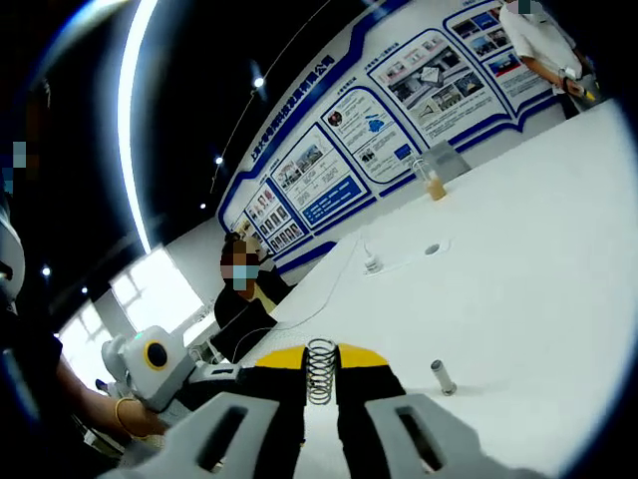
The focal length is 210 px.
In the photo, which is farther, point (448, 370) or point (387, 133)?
point (387, 133)

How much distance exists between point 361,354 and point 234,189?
4.12 meters

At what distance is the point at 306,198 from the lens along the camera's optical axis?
286.5cm

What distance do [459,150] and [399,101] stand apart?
0.74 meters

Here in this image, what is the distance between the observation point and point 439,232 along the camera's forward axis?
0.50 m

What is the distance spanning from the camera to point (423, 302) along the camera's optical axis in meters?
0.32

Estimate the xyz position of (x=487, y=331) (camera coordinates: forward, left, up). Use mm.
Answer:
(178, -199, -102)

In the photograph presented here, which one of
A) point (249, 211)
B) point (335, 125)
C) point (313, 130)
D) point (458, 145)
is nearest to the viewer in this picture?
point (458, 145)

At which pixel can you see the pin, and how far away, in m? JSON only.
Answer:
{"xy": [442, 378], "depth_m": 0.146}

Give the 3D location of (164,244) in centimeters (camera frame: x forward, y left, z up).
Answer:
(377.6, 357.2, 4.3)

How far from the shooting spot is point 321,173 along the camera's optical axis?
2.51 metres

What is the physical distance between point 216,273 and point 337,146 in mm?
3863

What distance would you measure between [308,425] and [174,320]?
4630 millimetres

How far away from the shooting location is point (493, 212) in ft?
1.20

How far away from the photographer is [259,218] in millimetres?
3681

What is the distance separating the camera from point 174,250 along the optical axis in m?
3.90

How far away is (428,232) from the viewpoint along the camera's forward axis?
552 millimetres

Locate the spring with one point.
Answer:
(321, 370)

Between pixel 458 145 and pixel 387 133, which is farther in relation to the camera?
pixel 387 133
